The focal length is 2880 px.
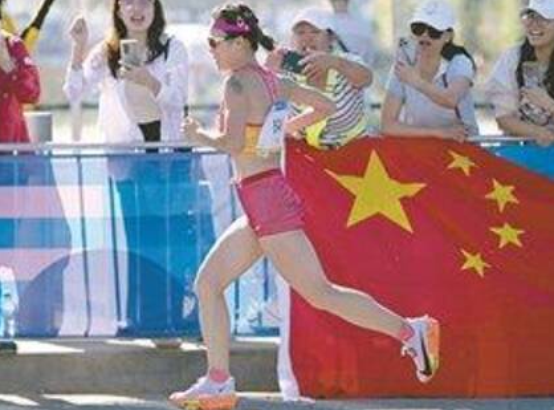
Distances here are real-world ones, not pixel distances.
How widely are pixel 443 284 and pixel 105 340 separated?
178 centimetres

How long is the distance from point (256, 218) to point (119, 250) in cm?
132

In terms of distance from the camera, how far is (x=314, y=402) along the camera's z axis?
13.7 meters

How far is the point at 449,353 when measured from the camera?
13.8 m

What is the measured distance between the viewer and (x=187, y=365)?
14.3 m

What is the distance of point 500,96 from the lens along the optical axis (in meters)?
14.5

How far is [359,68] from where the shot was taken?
1398 cm

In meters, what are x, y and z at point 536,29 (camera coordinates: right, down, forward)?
(1.31, -0.88, 14.52)

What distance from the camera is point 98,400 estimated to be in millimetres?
13927

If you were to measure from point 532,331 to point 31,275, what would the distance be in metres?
2.48

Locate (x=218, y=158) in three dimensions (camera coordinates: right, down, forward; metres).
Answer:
(-0.29, -0.23, 14.23)

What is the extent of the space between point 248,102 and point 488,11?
36.4 feet

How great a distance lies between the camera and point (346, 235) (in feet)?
45.5

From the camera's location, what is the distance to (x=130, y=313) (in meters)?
14.2

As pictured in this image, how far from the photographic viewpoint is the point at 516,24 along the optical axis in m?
22.2

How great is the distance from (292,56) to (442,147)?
865mm

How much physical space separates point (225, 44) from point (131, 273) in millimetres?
1555

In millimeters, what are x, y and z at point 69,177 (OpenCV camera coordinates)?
(-1022, -137, 14217)
